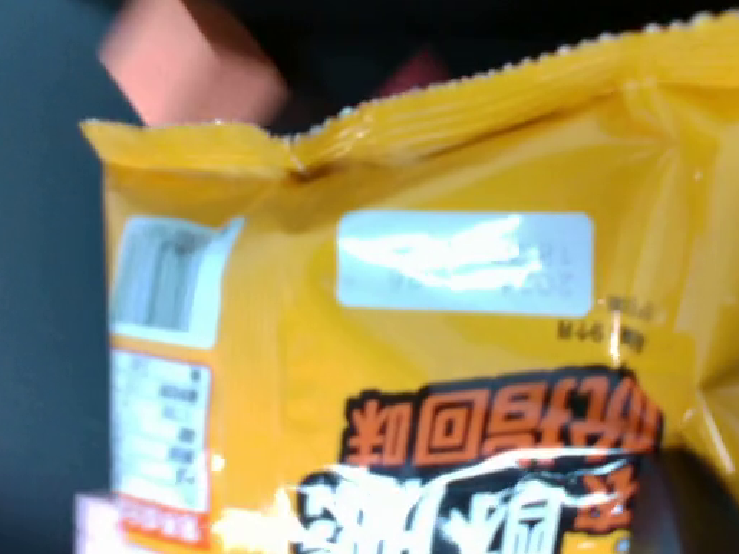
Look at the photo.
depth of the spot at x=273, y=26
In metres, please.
I'd estimate 0.312 m.
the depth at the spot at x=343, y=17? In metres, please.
It's roughly 0.298 m from the lens.
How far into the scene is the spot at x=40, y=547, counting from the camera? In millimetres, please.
It's 363 mm away.
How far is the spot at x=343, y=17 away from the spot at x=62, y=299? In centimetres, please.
It comes to 16.7 cm.
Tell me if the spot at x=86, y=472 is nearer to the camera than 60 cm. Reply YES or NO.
YES
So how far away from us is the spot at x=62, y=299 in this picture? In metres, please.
I'd estimate 0.362 m.
